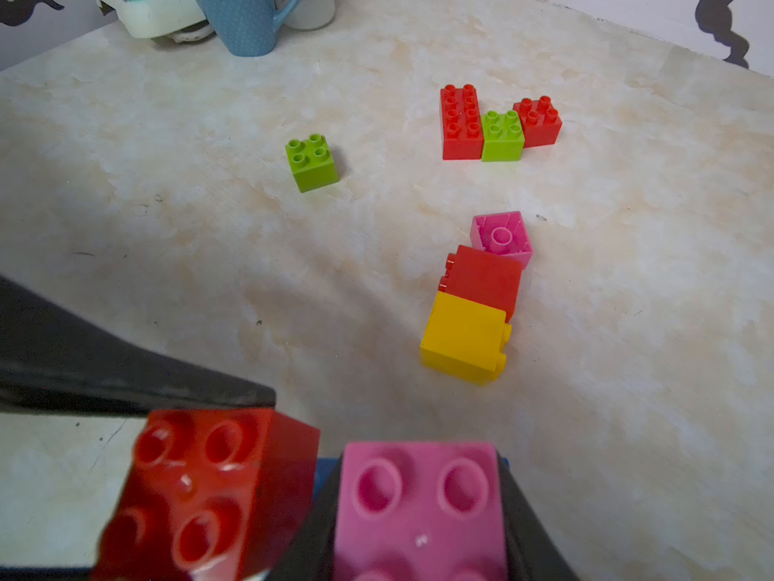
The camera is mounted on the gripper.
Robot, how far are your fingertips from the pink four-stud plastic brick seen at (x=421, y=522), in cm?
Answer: About 3.2 centimetres
